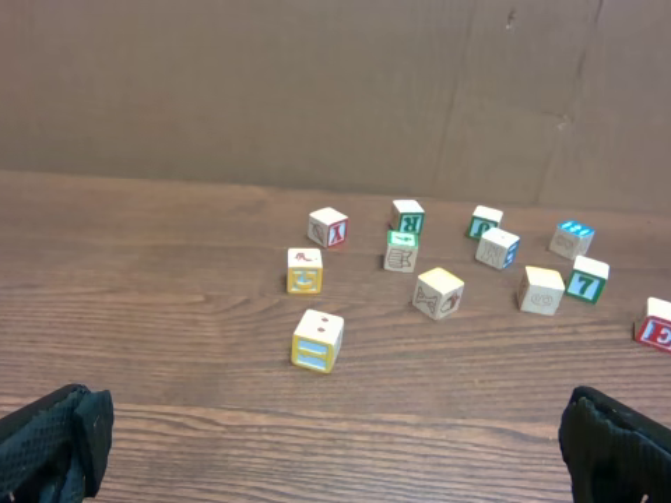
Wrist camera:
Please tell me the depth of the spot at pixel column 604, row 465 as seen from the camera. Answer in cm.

8.0 cm

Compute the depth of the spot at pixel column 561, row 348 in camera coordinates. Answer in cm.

37.9 cm

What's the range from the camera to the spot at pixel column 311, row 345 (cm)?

32.0 cm

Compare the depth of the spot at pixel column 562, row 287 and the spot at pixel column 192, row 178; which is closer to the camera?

The spot at pixel column 562, row 287

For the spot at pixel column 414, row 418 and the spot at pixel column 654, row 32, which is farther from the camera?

The spot at pixel column 654, row 32

